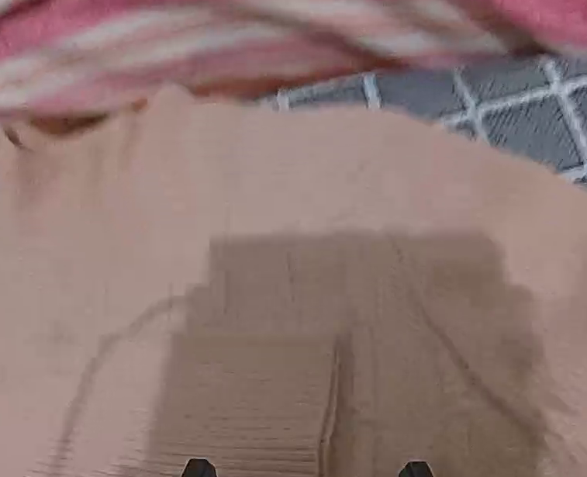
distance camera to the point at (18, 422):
6in
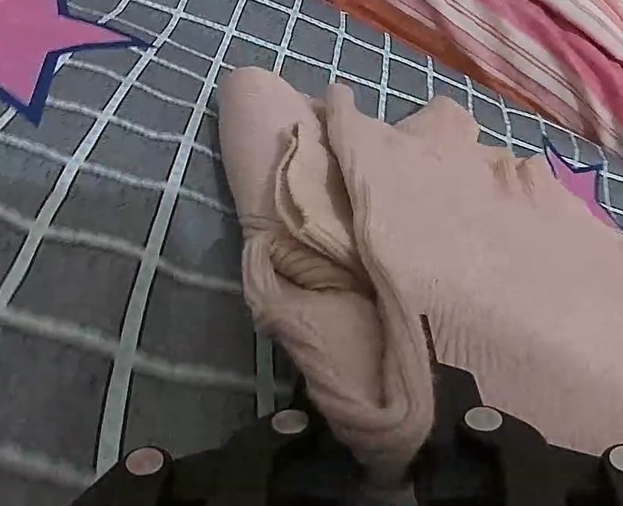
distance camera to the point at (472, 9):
15in
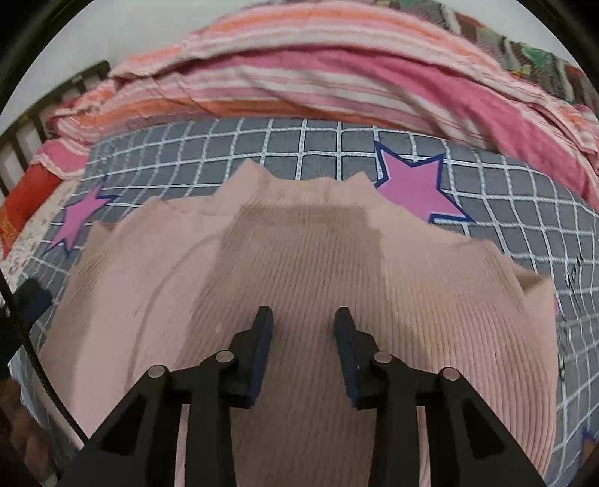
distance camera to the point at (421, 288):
5in
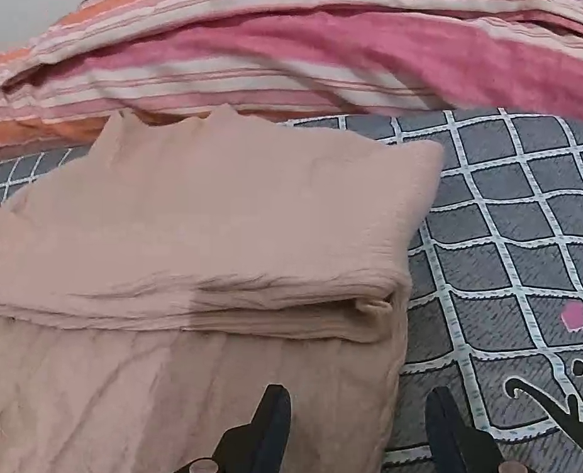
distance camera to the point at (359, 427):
4in
